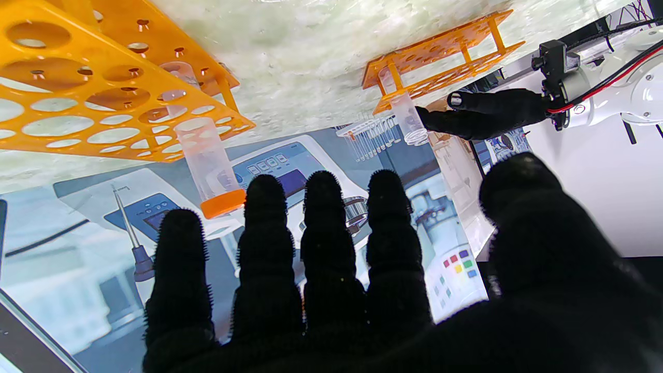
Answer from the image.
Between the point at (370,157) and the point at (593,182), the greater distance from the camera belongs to the point at (593,182).
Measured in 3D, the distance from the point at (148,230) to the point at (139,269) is 7 centimeters.
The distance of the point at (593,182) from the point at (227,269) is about 410 centimeters.
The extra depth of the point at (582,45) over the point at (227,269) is 84 centimeters.
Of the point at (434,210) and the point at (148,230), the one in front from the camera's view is the point at (148,230).
